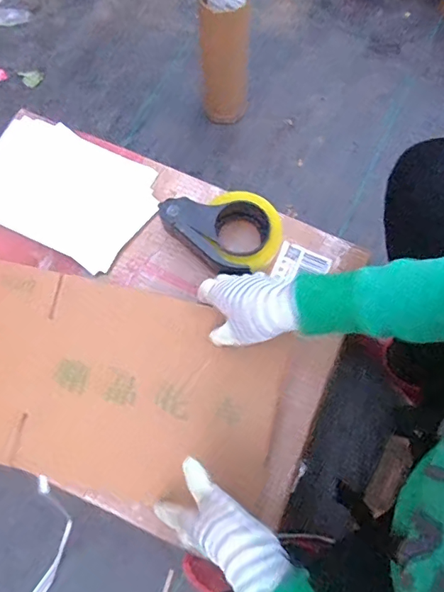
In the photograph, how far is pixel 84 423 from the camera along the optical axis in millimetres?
589

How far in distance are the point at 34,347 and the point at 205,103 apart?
2.108ft

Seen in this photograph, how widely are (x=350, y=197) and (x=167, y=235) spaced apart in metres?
0.441

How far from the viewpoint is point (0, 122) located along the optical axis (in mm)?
1013

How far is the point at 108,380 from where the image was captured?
1.906ft

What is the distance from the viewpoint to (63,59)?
102.7 centimetres

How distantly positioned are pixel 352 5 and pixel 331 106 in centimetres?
29.9

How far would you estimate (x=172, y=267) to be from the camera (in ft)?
2.186

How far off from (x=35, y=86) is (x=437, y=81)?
948 millimetres

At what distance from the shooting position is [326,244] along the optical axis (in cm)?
67.6

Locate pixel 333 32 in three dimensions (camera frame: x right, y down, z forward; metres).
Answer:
(0.271, -0.641, 1.055)

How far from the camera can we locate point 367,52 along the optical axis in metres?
1.063

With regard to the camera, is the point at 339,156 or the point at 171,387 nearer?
the point at 171,387

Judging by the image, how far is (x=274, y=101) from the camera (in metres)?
1.023

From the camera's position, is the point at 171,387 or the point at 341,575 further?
the point at 341,575

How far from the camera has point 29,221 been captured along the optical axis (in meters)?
0.674

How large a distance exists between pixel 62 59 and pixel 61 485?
89.2 centimetres

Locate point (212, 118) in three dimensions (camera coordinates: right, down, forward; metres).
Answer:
(-0.021, -0.393, 0.991)

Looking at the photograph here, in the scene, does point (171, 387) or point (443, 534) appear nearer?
point (443, 534)

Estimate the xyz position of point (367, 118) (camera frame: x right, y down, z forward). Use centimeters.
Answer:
(32.6, -39.8, 98.7)

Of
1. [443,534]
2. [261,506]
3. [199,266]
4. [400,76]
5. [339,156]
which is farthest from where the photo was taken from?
[400,76]

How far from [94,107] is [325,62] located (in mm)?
549

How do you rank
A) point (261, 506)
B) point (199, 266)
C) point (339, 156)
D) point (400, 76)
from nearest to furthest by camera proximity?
point (261, 506), point (199, 266), point (339, 156), point (400, 76)
